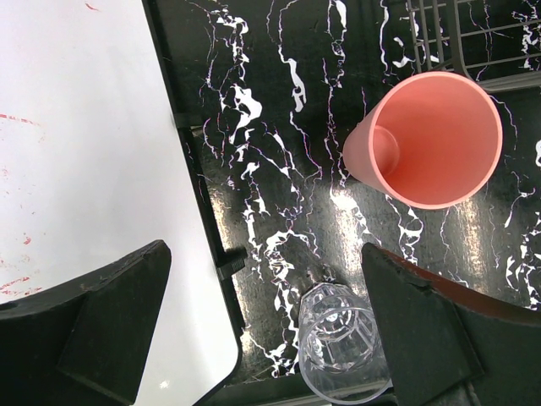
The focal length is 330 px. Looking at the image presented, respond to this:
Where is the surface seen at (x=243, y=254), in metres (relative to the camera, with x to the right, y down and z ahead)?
(-0.030, 0.050, 0.344)

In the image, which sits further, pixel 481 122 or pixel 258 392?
pixel 258 392

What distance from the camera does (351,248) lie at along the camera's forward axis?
347 mm

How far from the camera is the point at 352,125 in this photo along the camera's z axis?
1.097 feet

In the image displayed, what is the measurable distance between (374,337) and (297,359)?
9.1 cm

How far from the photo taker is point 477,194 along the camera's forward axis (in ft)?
1.129

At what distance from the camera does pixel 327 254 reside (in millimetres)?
347

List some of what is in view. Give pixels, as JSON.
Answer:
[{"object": "glass cup", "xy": [342, 356]}]

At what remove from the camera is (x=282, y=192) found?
1.113ft

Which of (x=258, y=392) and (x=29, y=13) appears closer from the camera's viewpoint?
(x=29, y=13)

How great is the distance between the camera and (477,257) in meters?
0.351

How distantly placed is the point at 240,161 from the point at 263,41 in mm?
121

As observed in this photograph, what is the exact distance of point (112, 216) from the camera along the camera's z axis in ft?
0.820

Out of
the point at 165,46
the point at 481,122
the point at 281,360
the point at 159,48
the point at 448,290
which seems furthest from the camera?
the point at 281,360

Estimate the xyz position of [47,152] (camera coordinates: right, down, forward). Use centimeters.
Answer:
(-15.3, -3.7, 22.3)

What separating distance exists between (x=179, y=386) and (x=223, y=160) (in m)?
0.208

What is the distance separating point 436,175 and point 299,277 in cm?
16.7

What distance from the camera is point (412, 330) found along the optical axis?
0.099m
